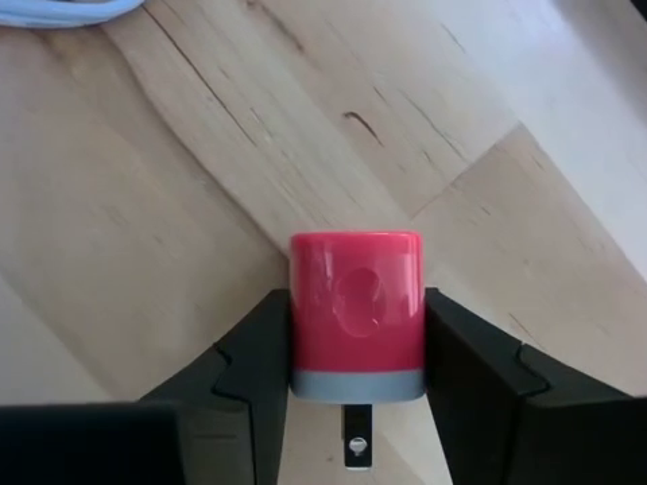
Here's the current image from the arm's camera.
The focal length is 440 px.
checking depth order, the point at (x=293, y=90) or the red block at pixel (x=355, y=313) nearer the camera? The red block at pixel (x=355, y=313)
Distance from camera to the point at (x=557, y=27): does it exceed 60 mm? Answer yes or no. Yes
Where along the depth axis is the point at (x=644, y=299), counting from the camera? About 125 mm
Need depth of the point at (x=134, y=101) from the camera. About 107 mm
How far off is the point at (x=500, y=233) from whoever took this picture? About 119 mm
